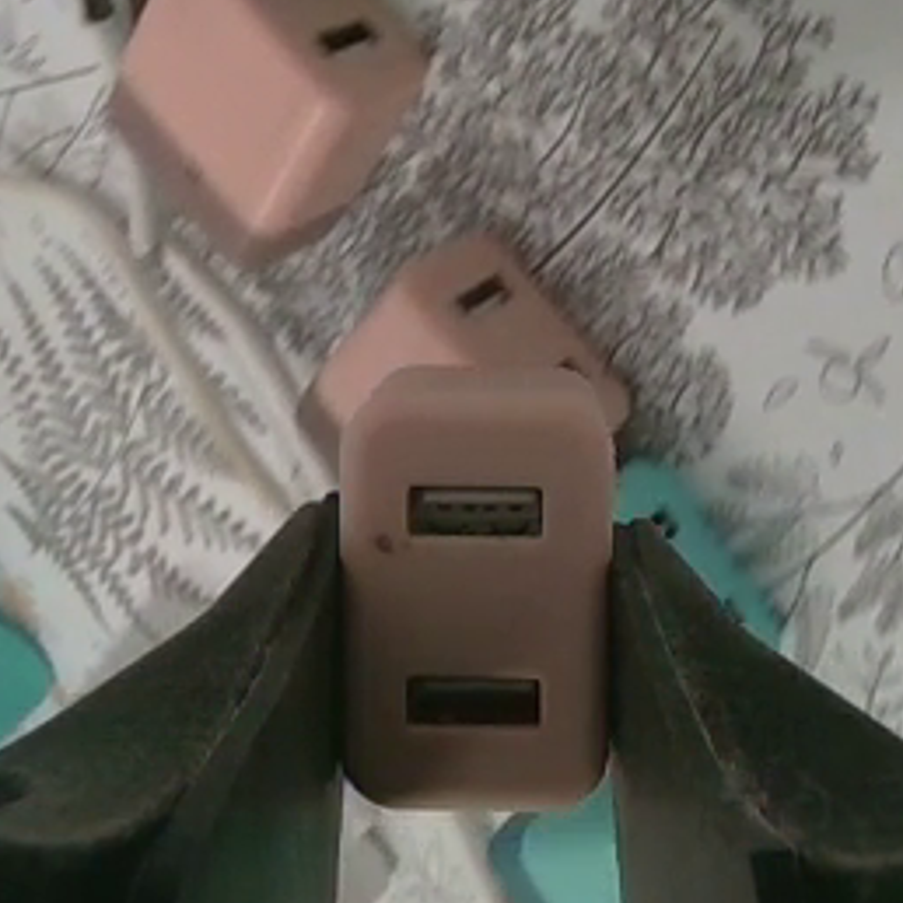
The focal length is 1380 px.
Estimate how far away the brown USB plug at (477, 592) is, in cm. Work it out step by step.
Physical span ≈ 4.0 cm
Endpoints: (477, 372), (477, 806)
Span in pixels = 806 − 372 = 434 px
Distance = focal length × physical span / span in pixels = 1380 × 4.0 / 434 = 12.7 cm
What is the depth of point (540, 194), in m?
0.219
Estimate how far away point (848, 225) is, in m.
0.187
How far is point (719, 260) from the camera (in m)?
0.203
